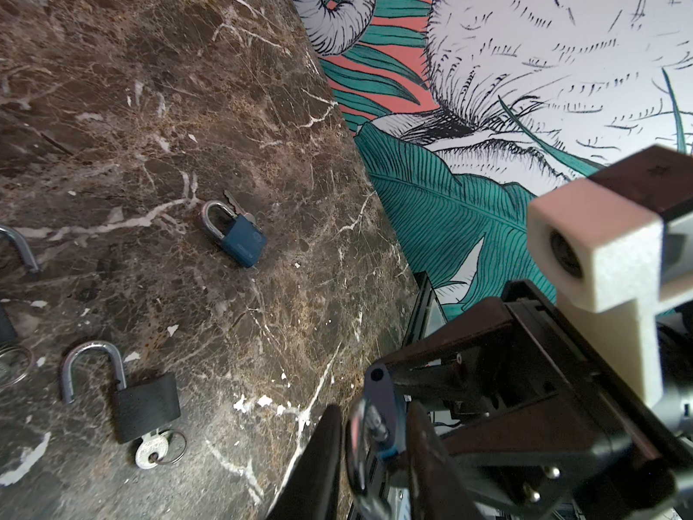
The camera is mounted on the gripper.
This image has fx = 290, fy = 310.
### To end up at the black padlock seen at (146,405), does the blue padlock seen at (244,241) have to move farther from the camera or closer to it?
A: farther B: closer
B: closer

### Without touching the camera, which way should the black padlock seen at (146,405) be moved sideways so that it's centred horizontally in the frame?
A: right B: left
A: right

### Quick one: left or right to line the gripper up with the blue padlock seen at (244,241)?
A: left B: right
A: left

